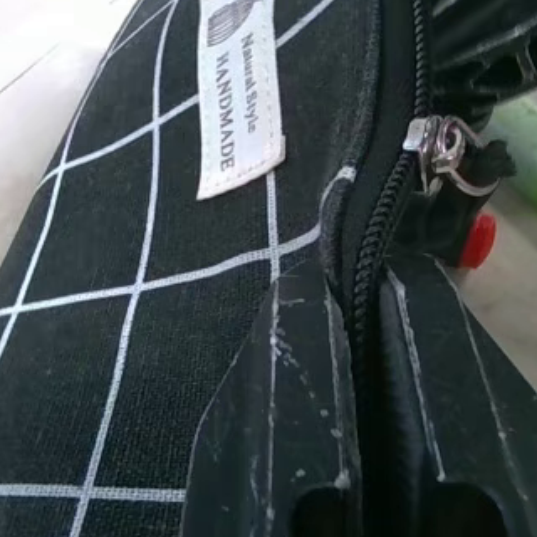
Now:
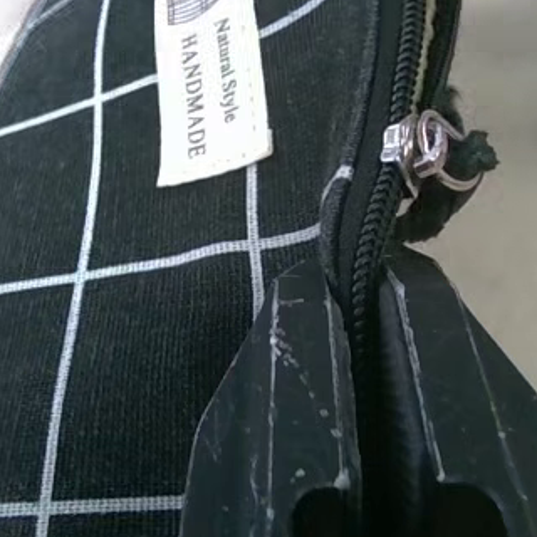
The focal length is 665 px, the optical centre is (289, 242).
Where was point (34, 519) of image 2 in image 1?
moved
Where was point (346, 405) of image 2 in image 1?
on the gripper
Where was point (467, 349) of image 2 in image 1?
on the gripper
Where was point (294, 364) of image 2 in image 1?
on the gripper
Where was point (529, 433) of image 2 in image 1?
on the gripper
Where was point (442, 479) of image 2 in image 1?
on the gripper
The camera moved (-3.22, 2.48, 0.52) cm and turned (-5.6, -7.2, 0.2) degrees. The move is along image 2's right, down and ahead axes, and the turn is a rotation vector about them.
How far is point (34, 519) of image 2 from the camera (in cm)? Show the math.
In image 1: it moved, so can't triangulate
Estimated depth ≈ 10.3 cm
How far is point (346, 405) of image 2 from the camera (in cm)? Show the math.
In image 1: it moves with the camera, so can't triangulate
Estimated depth ≈ 6.3 cm
